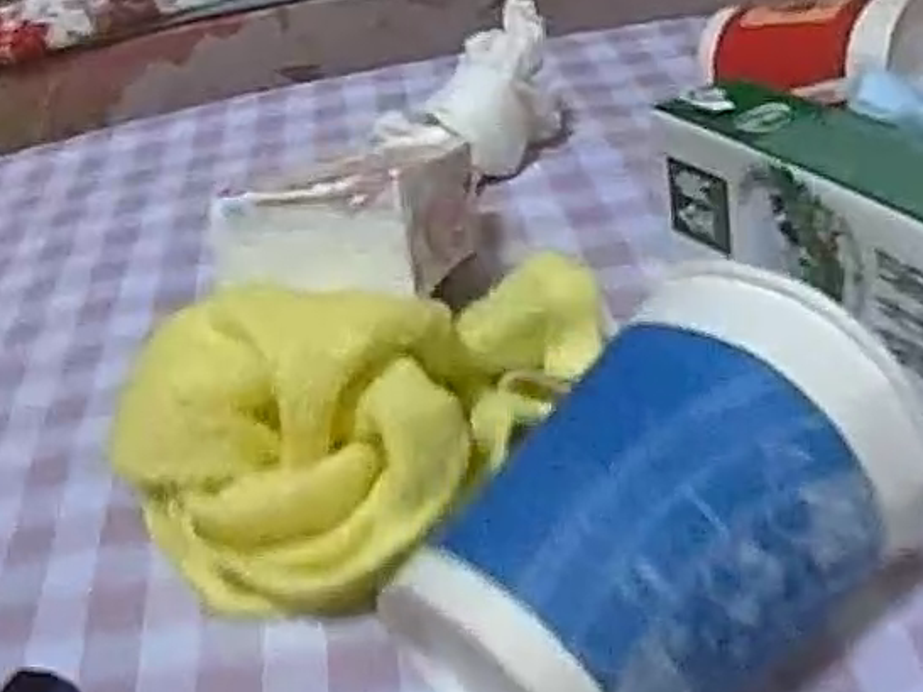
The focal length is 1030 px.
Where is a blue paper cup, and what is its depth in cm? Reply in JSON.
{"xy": [736, 464], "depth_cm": 15.8}
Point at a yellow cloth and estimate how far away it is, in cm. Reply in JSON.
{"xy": [294, 442], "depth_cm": 20.6}
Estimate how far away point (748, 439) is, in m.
0.160
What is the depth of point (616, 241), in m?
0.330
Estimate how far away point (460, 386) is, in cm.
22.9
